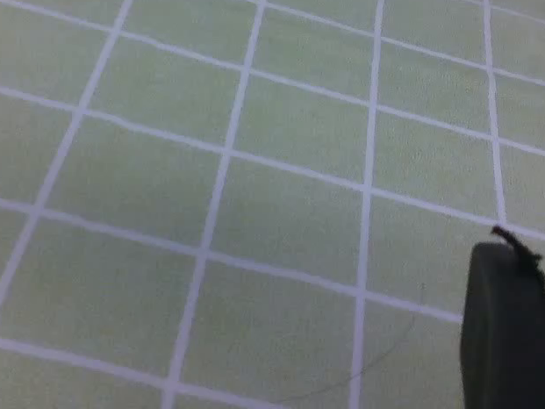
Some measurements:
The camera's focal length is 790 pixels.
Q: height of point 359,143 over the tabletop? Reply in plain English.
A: It's 0.0 centimetres up.
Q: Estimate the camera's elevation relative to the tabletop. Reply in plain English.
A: The camera is at 19.4 centimetres.
